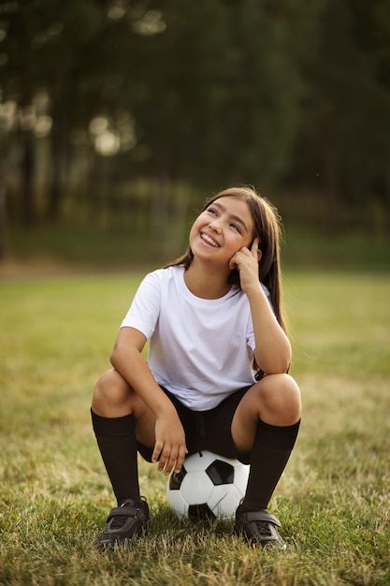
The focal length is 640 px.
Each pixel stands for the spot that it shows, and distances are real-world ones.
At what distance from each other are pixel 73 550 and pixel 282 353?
3.50 ft

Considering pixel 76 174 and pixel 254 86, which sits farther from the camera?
pixel 76 174

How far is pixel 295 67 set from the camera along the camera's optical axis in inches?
1090

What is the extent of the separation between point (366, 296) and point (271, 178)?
50.7ft

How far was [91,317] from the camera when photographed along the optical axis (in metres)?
9.66

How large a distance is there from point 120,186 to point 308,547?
28.9 m

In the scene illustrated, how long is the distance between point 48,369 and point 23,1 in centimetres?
801

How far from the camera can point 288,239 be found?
28969 millimetres

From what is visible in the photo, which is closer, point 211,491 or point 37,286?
point 211,491

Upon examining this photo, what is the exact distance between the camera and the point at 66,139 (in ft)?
90.8

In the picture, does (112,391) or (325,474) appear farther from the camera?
(325,474)

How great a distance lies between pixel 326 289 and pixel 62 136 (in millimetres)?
15037

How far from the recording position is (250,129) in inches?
1026

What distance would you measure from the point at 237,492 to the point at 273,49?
25.6 metres

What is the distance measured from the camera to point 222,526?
266cm

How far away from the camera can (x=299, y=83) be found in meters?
27.2

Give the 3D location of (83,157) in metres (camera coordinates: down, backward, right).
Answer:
(-7.38, -35.22, -6.08)

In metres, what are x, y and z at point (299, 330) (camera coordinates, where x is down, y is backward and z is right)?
(0.51, -8.69, 1.41)

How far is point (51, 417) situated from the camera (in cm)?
449

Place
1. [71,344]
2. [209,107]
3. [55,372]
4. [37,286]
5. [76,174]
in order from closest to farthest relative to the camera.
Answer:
[55,372]
[71,344]
[37,286]
[209,107]
[76,174]

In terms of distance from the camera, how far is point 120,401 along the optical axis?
2.46 m

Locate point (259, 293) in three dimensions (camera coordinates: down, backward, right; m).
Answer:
(0.00, -2.57, 0.26)

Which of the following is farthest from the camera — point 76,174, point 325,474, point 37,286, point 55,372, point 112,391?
point 76,174
